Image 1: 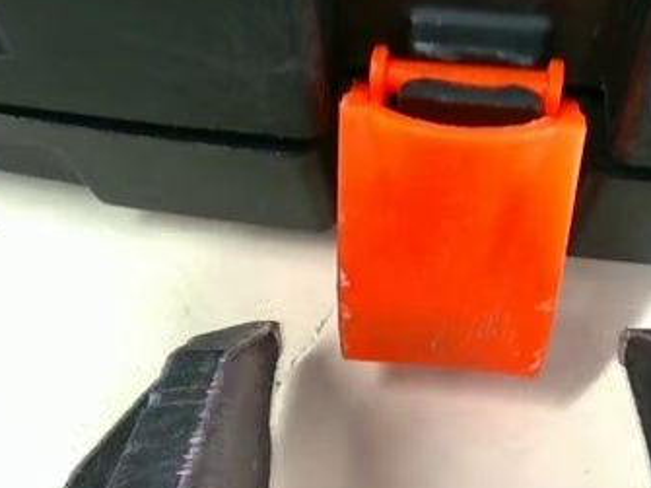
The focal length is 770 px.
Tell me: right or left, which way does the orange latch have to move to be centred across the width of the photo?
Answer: left
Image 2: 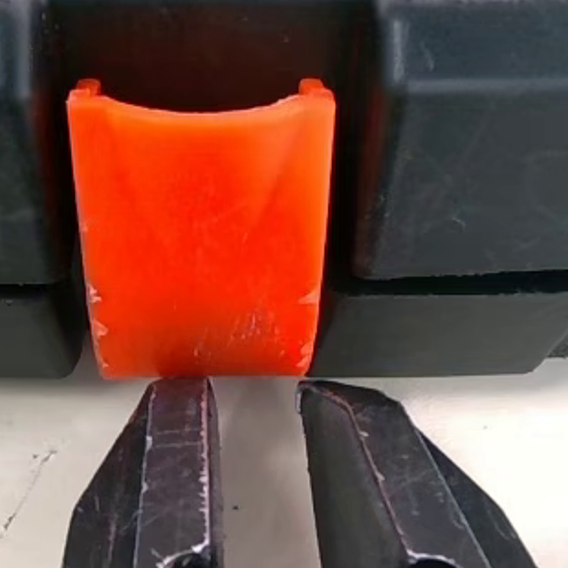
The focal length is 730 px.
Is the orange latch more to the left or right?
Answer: left
